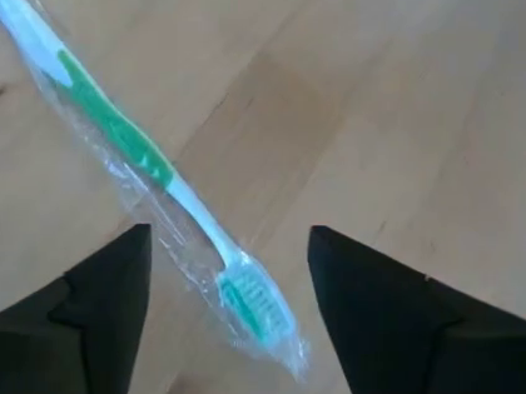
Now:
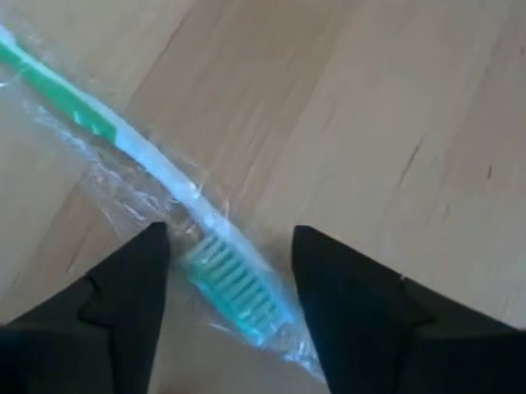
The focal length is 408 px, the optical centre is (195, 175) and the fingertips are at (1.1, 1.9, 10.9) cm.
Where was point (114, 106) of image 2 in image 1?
[168, 156]
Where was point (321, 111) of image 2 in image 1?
[319, 185]
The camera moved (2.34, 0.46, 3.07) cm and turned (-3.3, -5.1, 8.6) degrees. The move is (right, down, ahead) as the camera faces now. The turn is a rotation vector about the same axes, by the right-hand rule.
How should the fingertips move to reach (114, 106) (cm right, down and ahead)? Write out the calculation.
Match in image 1: (168, 156)
Lens distortion: small
With the camera's turn undone = (168, 156) rotated by (3.3, 5.1, -8.6) degrees = (200, 134)
Shift in x = 200 - 114 = 86 px
Pixels from centre = 200 - 195 = 5 px
Depth = (focal length * move right - pixels from centre * move ahead) / shift = (408 * 2.34 - 5 * 3.07) / 86 = (954.72 - 15.35) / 86 = 939.37 / 86 = 10.9 cm
Right of the camera = (x - centre x) * depth / focal length = (114 - 195) * 10.9 / 408 = -2.2 cm
Down from the camera = (y - centre y) * depth / focal length = (106 - 175) * 10.9 / 408 = -1.8 cm
Offset = (right, down, depth) - fingertips = (-2.2, -1.8, 10.9) - (1.1, 1.9, 10.9) = (-3.3, -3.7, 0.0) cm
Between the fingers? no
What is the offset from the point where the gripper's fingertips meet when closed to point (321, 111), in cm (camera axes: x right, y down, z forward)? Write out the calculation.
Match in image 1: (319, 185)
Lens distortion: small
With the camera's turn undone = (319, 185) rotated by (3.3, 5.1, -8.6) degrees = (358, 139)
Shift in x = 358 - 321 = 37 px
Pixels from centre = 358 - 195 = 163 px
Depth = (focal length * move right - pixels from centre * move ahead) / shift = (408 * 2.34 - 163 * 3.07) / 37 = (954.72 - 500.41) / 37 = 454.31 / 37 = 12.3 cm
Right of the camera = (x - centre x) * depth / focal length = (321 - 195) * 12.3 / 408 = 3.8 cm
Down from the camera = (y - centre y) * depth / focal length = (111 - 175) * 12.3 / 408 = -1.9 cm
Offset = (right, down, depth) - fingertips = (3.8, -1.9, 12.3) - (1.1, 1.9, 10.9) = (2.7, -3.8, 1.4) cm
Between the fingers? no
